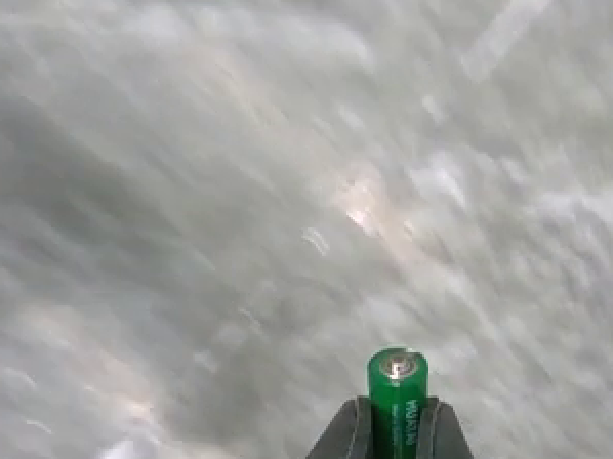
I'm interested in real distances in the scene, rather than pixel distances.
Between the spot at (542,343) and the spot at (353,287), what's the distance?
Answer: 8.0 cm
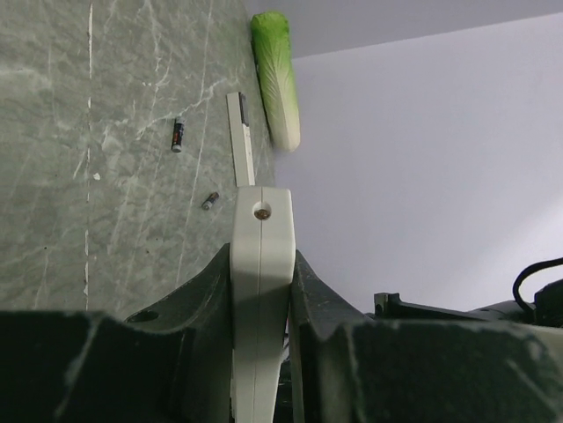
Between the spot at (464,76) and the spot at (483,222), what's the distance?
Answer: 35.2 cm
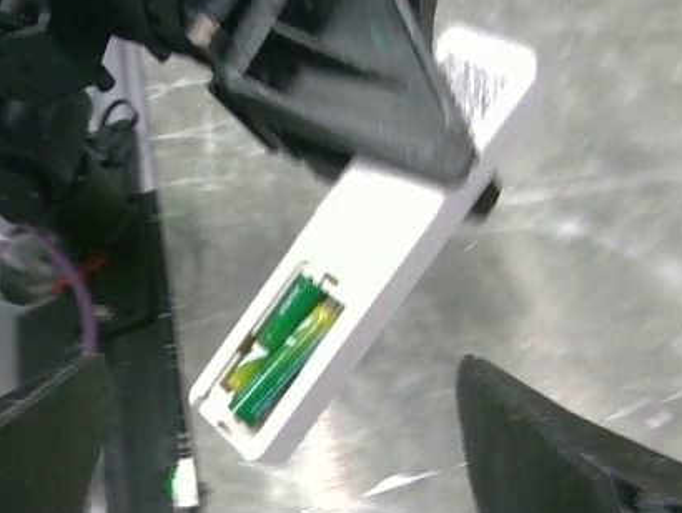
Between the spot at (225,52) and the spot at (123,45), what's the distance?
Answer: 45.4 cm
